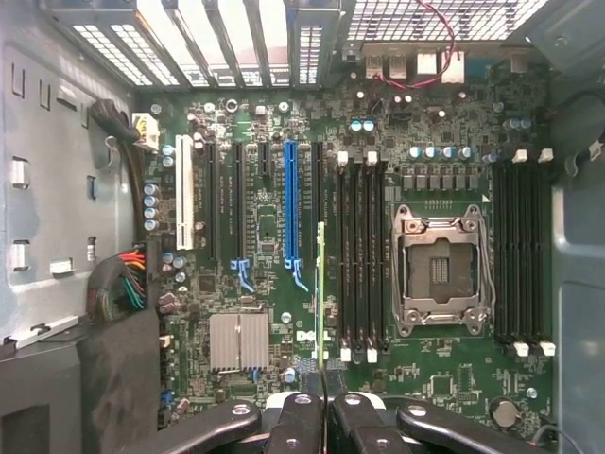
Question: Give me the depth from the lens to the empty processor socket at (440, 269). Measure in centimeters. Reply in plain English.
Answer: Measured from the camera, the empty processor socket at (440, 269) is 29.1 cm away.

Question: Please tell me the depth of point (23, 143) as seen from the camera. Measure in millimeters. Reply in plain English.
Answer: The distance between the lens and point (23, 143) is 173 mm.

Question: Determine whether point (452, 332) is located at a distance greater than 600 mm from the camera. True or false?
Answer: false

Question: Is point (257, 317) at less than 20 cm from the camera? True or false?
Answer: false

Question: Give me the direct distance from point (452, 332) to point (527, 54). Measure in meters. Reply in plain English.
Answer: Point (452, 332) and point (527, 54) sit about 0.217 m from each other.

